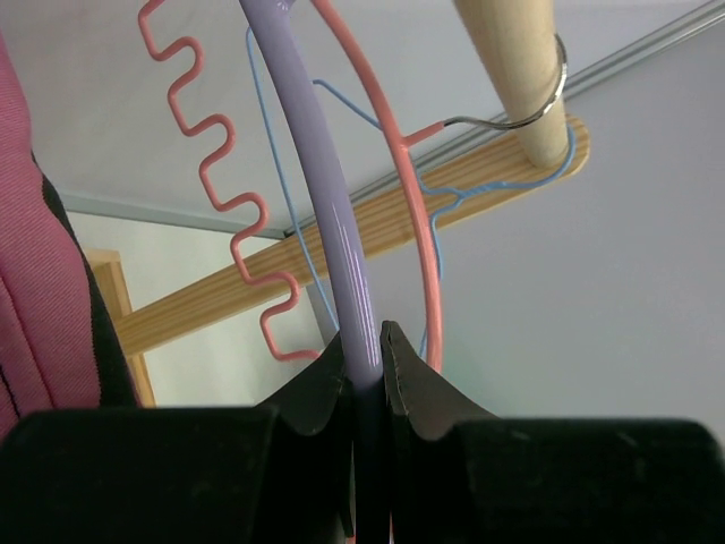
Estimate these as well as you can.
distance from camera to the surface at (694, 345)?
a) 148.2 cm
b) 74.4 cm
b)

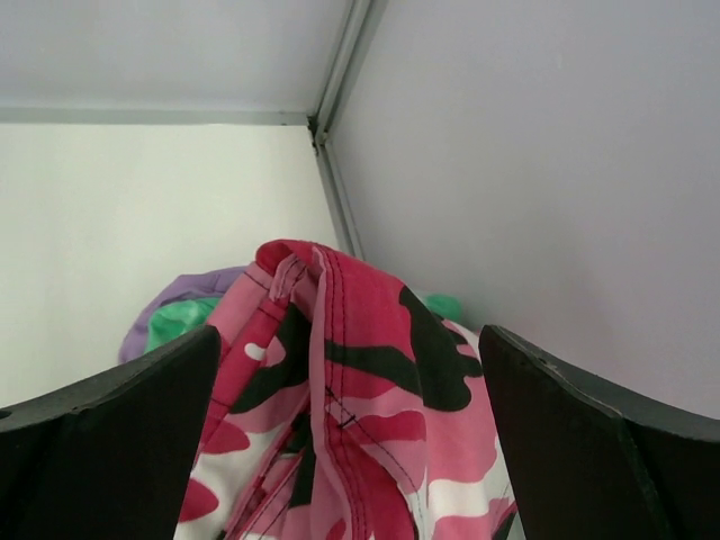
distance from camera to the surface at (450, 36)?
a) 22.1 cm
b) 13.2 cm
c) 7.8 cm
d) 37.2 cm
d)

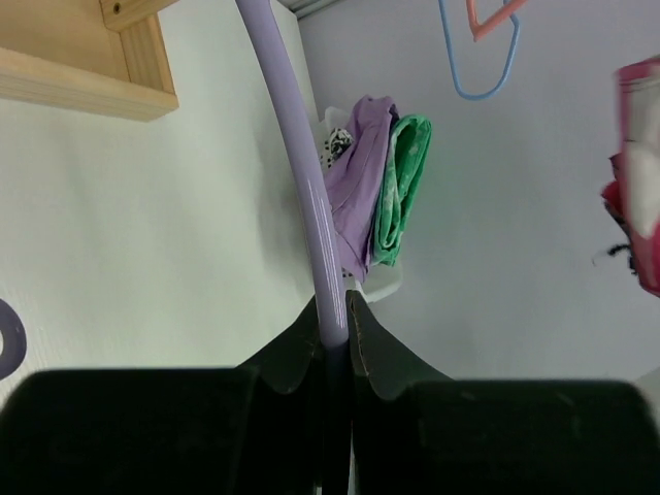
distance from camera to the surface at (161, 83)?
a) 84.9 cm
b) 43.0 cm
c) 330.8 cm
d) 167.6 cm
b)

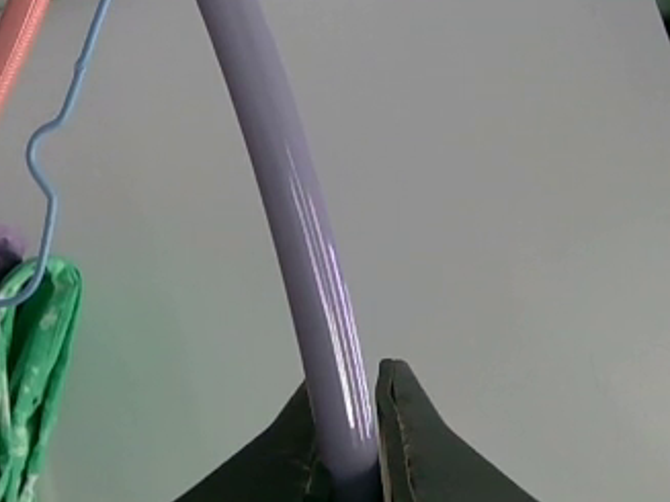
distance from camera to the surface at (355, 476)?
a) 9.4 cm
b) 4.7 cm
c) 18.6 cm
a)

